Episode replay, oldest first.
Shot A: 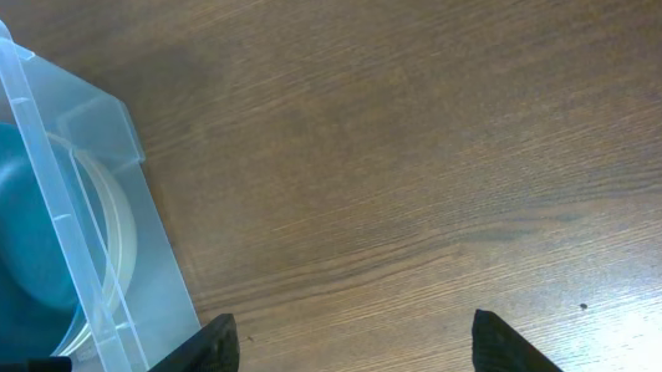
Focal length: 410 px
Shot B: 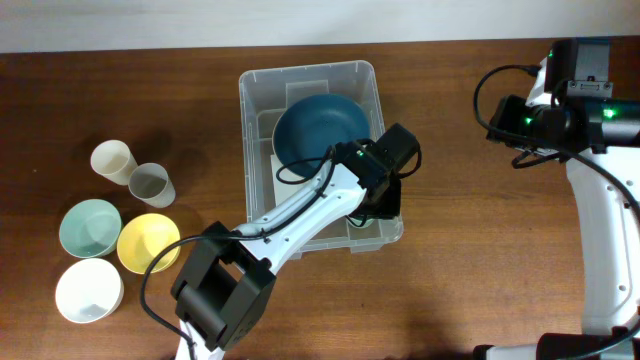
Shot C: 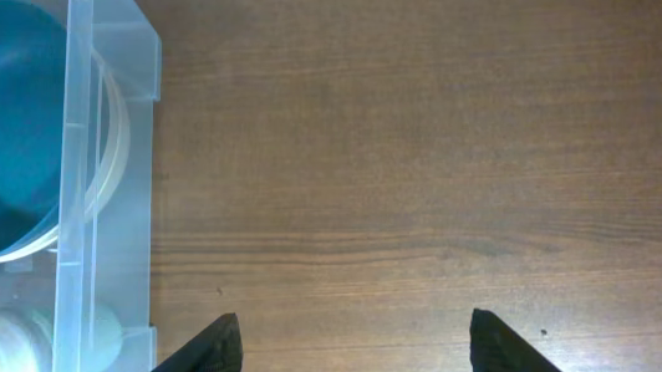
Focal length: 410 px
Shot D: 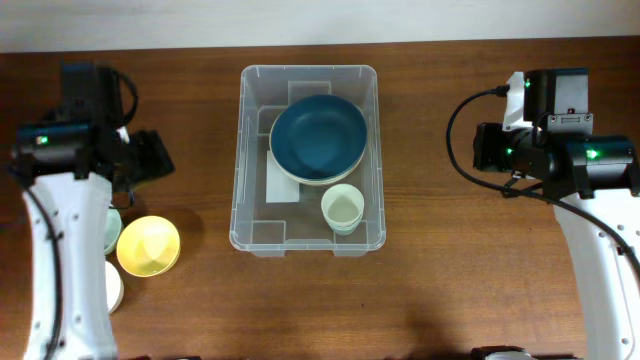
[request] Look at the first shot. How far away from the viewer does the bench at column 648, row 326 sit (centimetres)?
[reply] approx. 30.1 centimetres
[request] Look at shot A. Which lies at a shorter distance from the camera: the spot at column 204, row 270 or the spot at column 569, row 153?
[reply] the spot at column 569, row 153
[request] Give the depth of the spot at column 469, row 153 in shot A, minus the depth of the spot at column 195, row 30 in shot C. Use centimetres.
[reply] -5.6 centimetres
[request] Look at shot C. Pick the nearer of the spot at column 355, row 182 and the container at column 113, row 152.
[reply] the container at column 113, row 152
